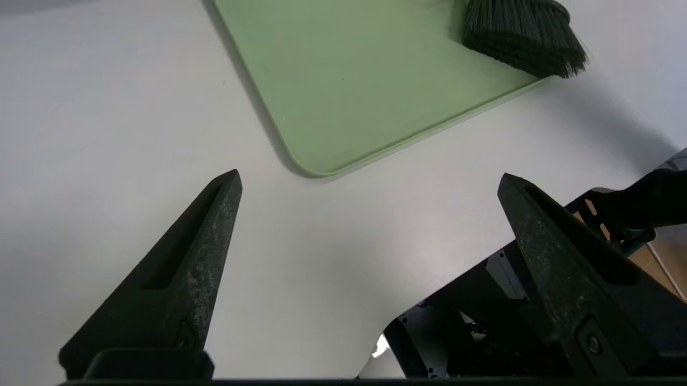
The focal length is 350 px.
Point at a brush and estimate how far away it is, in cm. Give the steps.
Location: (518, 31)
Opposite edges: (462, 39), (577, 39)
Size in the image = 577 - 462 = 115 px
Real size ~ 12.3 cm
Depth = focal length * real size / size in the image = 350 * 12.3 / 115 = 37.4 cm
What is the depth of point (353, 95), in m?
0.347
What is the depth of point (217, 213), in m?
0.098
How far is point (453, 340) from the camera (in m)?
0.451
